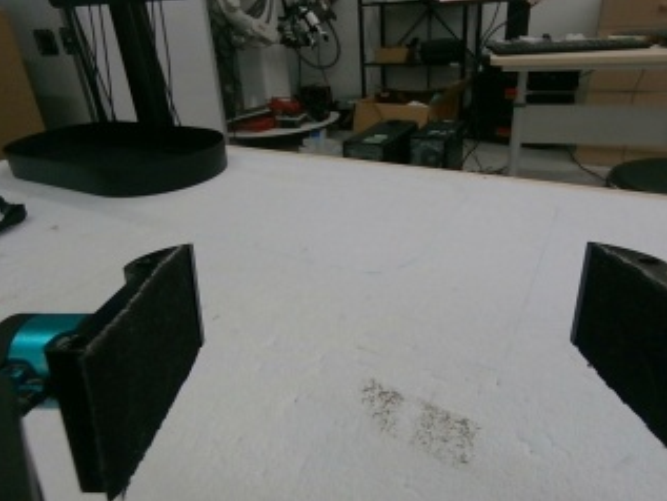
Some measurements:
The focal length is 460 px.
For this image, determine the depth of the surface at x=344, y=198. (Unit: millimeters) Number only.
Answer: 398
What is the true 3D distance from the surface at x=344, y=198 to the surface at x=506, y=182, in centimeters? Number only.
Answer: 14.6
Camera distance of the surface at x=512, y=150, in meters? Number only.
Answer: 1.780
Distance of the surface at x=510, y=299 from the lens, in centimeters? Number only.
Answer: 24.6
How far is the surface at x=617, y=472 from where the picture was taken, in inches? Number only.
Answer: 6.0
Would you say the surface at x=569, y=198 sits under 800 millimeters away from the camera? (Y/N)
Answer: Y.
